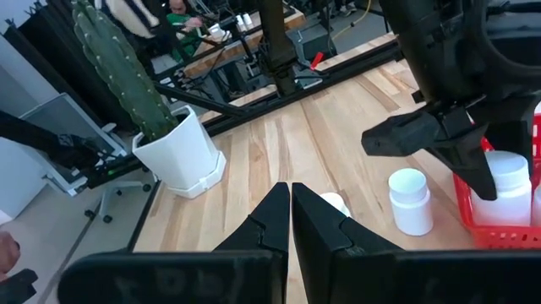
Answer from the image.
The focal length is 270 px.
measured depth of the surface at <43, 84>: 3.50 metres
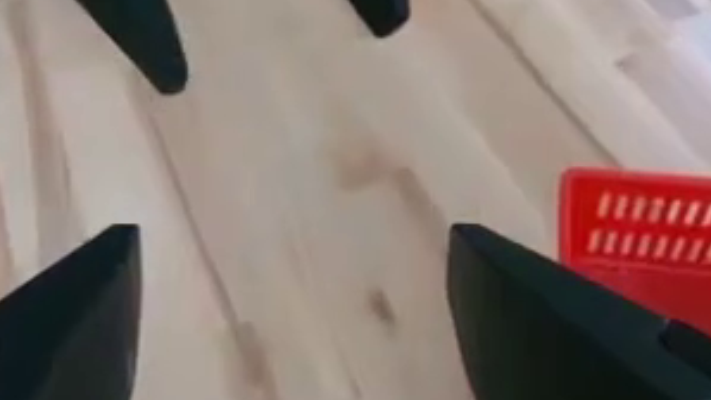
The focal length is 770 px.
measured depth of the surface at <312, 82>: 0.46 metres
